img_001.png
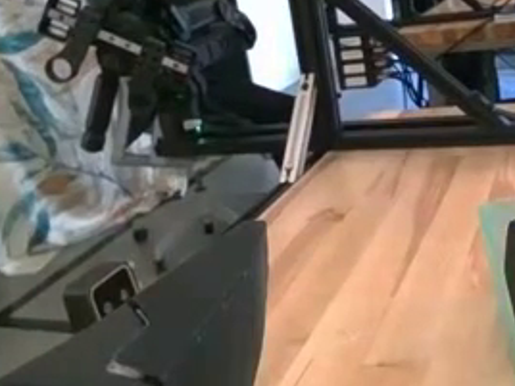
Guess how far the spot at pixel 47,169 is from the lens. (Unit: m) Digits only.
2.61

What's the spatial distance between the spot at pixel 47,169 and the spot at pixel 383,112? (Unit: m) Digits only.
1.99

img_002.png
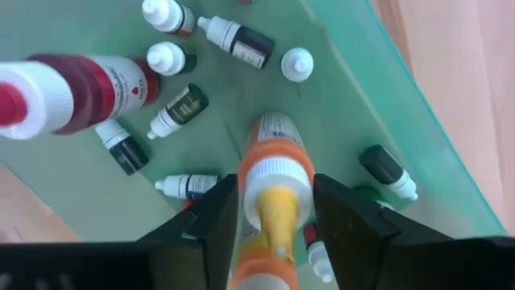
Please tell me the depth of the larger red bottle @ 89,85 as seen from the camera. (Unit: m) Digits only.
0.11

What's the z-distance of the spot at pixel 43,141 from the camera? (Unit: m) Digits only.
0.20

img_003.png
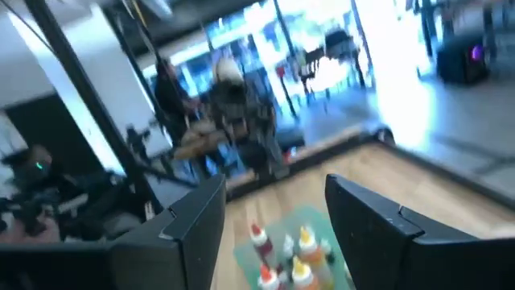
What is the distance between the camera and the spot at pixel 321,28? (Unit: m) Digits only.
3.97

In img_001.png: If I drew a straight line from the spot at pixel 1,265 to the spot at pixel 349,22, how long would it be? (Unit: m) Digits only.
2.08

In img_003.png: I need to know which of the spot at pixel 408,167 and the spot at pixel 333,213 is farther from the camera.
spot at pixel 408,167

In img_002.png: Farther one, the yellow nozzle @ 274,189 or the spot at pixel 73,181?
spot at pixel 73,181

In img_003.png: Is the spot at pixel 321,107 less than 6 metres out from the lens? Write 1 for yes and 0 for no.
1

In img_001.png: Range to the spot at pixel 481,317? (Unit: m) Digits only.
0.41

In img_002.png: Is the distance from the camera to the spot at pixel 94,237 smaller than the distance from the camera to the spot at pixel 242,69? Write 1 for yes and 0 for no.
0

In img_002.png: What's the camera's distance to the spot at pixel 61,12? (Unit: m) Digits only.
0.17

